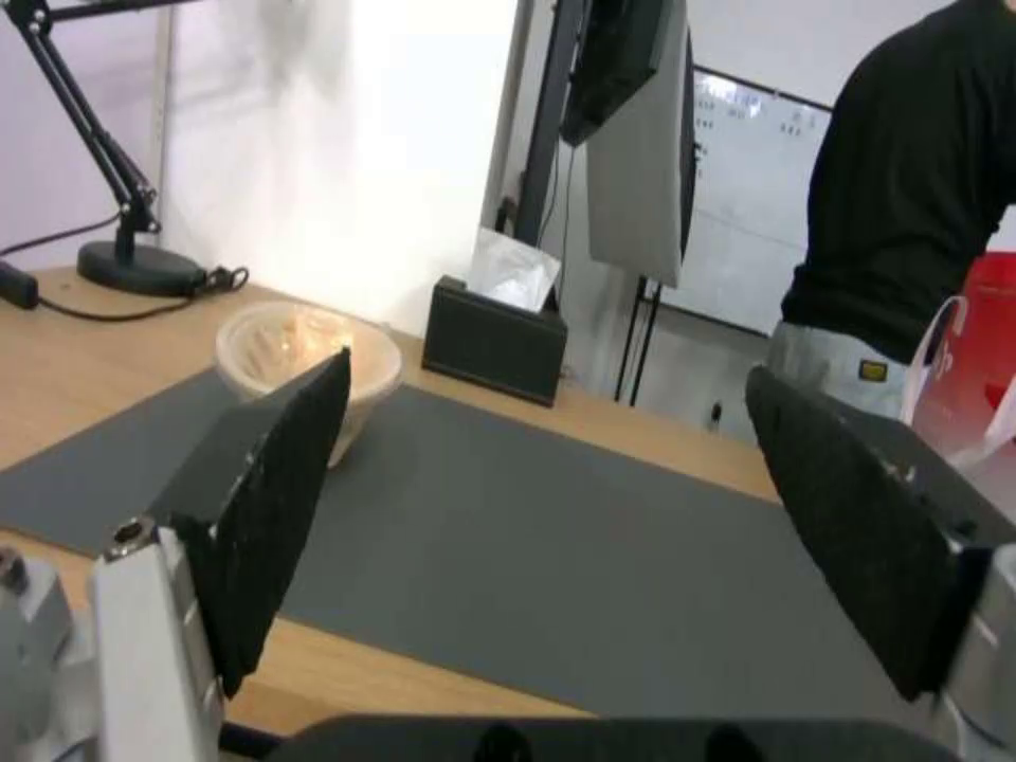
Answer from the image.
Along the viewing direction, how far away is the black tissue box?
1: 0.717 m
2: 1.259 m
1: 0.717 m
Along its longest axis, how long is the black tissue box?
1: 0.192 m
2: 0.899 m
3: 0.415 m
1: 0.192 m
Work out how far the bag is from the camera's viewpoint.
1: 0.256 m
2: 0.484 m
2: 0.484 m
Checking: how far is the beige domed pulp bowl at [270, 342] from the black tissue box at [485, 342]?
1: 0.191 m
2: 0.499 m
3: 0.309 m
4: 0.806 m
3: 0.309 m
